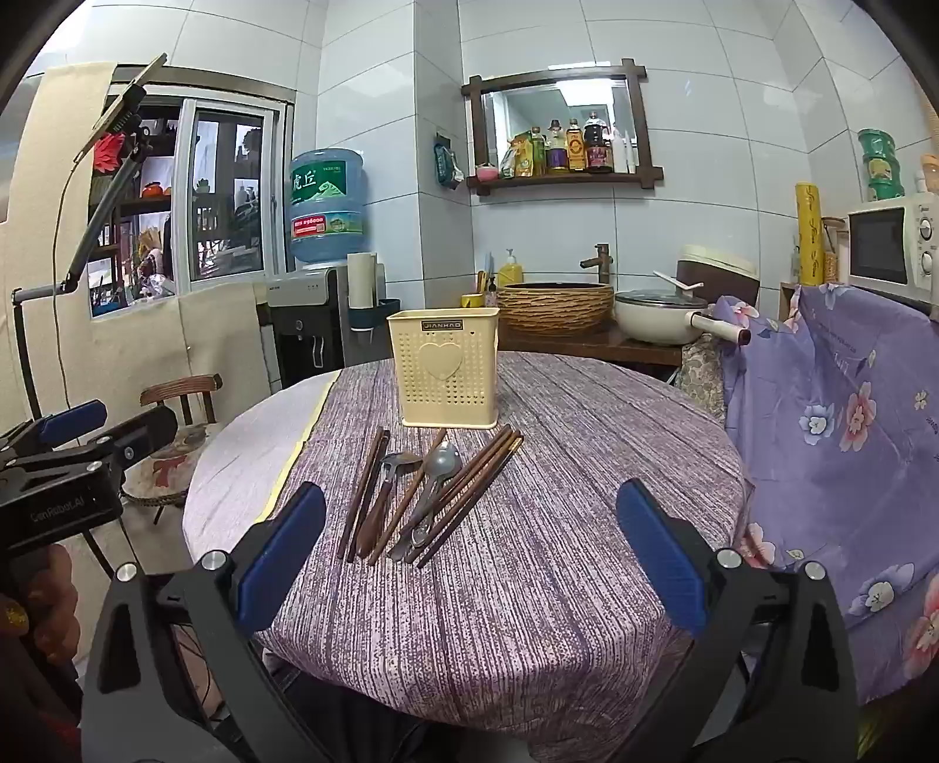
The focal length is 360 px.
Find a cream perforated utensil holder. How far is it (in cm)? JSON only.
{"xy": [445, 351], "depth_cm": 46.1}
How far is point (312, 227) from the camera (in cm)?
99.1
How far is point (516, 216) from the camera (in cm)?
135.2
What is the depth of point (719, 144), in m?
0.895
